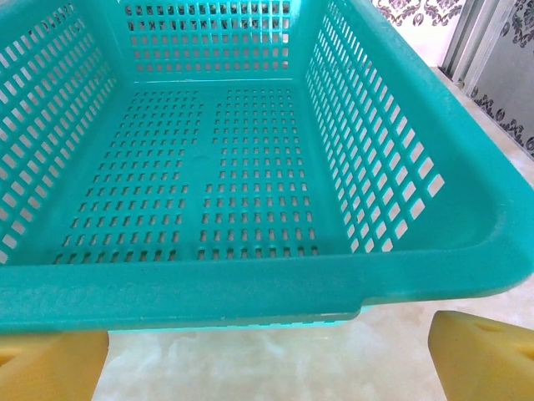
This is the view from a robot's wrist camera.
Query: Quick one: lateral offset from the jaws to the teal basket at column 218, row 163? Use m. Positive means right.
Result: -0.040
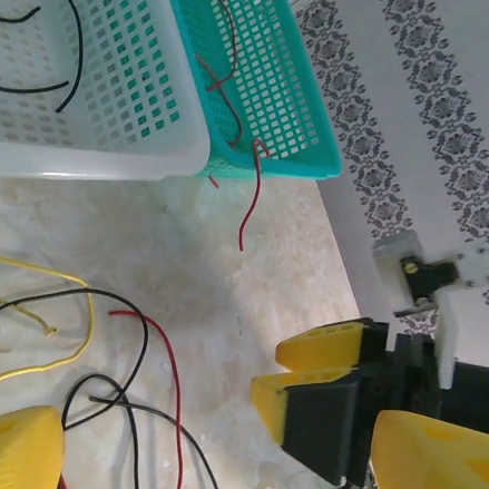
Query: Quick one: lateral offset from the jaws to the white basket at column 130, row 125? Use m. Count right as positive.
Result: -0.070
